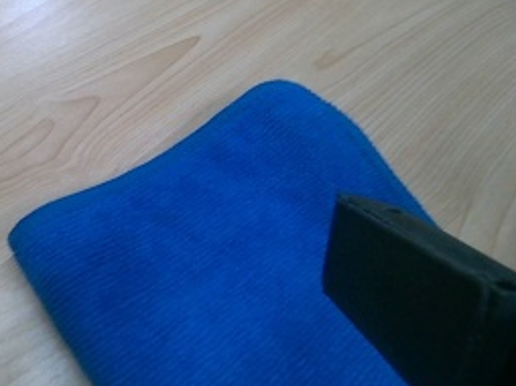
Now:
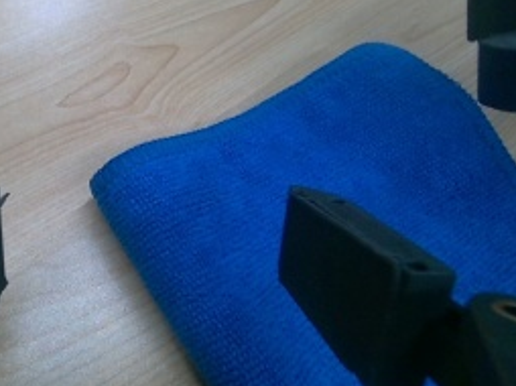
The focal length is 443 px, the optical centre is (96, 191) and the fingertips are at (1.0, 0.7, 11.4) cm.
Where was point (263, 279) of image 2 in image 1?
[166, 316]
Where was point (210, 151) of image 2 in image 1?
[118, 200]
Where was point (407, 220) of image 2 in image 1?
[310, 245]
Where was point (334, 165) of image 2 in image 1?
[241, 199]
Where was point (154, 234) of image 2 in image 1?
[58, 286]
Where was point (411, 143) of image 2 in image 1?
[308, 173]
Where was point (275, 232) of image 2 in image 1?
[182, 269]
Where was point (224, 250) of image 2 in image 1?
[125, 294]
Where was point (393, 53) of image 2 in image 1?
[288, 90]
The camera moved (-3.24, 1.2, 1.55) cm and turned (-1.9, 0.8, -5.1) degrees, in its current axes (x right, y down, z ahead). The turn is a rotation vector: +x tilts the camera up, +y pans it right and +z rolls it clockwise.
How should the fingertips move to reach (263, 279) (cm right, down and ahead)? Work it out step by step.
Match in image 1: (166, 316)
Lens distortion: small
With the camera's turn undone = (166, 316) rotated by (1.9, -0.8, 5.1) degrees = (148, 305)
Parallax in x = 148 - 263 = -115 px
Pixels from centre = 148 - 96 = 52 px
Depth = (focal length * move right - pixels from centre * move ahead) / parallax = (443 * (-3.24) - 52 * 1.55) / (-115) = (-1435.32 - 80.6) / (-115) = -1515.92 / (-115) = 13.2 cm
Right of the camera = (x - centre x) * depth / focal length = (263 - 96) * 13.2 / 443 = 5.0 cm
Down from the camera = (y - centre y) * depth / focal length = (279 - 191) * 13.2 / 443 = 2.6 cm
From the fingertips = (right, down, depth) - fingertips = (5.0, 2.6, 13.2) - (1.0, 0.7, 11.4) = (4.0, 1.9, 1.8) cm
Between the fingers? no
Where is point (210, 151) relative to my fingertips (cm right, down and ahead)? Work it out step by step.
Match in image 1: (118, 200)
Lens distortion: small
With the camera's turn undone = (118, 200) rotated by (1.9, -0.8, 5.1) degrees = (112, 187)
Parallax in x = 112 - 210 = -98 px
Pixels from centre = 112 - 96 = 16 px
Depth = (focal length * move right - pixels from centre * move ahead) / parallax = (443 * (-3.24) - 16 * 1.55) / (-98) = (-1435.32 - 24.8) / (-98) = -1460.12 / (-98) = 14.9 cm
Right of the camera = (x - centre x) * depth / focal length = (210 - 96) * 14.9 / 443 = 3.8 cm
Down from the camera = (y - centre y) * depth / focal length = (151 - 191) * 14.9 / 443 = -1.3 cm
From the fingertips = (right, down, depth) - fingertips = (3.8, -1.3, 14.9) - (1.0, 0.7, 11.4) = (2.8, -2.0, 3.5) cm
Between the fingers? no
